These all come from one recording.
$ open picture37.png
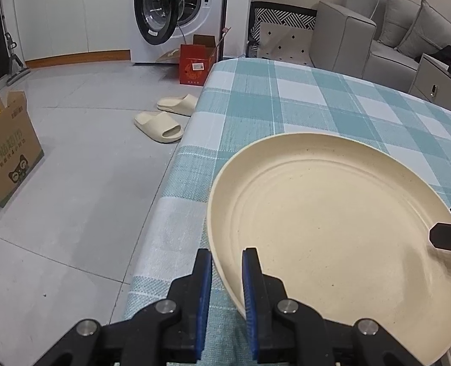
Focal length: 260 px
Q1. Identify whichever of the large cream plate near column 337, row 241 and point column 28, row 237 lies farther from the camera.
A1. point column 28, row 237

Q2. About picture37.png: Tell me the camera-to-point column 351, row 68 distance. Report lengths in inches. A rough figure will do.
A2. 49

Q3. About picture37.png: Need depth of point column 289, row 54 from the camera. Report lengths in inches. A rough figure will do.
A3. 75

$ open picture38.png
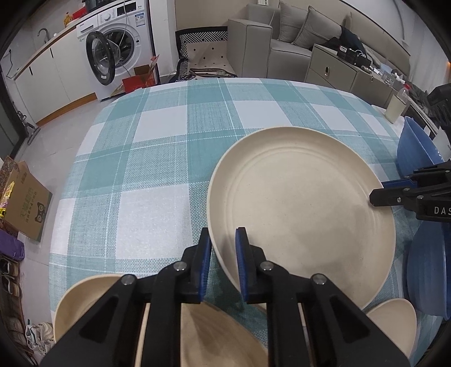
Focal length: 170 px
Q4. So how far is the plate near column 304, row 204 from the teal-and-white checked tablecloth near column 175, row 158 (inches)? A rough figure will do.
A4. 6

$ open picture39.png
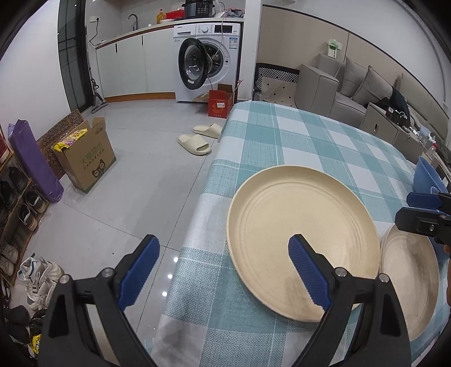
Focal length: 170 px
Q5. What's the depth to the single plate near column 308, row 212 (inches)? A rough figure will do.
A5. 8

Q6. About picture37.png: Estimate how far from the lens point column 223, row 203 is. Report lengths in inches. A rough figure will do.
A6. 6

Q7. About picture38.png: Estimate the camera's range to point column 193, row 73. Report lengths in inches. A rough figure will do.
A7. 51

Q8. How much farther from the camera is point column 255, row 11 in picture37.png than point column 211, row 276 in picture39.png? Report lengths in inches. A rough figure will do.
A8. 60

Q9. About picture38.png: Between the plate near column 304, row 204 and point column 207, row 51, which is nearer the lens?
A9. plate near column 304, row 204

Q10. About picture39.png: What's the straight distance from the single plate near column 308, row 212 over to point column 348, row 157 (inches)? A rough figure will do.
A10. 9

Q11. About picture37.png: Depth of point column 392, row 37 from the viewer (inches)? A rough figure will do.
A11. 54

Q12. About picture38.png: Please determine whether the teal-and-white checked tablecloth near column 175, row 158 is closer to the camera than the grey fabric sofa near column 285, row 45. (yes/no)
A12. Yes

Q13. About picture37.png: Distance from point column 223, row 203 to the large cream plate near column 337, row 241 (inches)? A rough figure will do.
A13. 3

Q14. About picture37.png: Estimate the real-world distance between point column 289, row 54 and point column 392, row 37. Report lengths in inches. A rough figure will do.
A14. 34

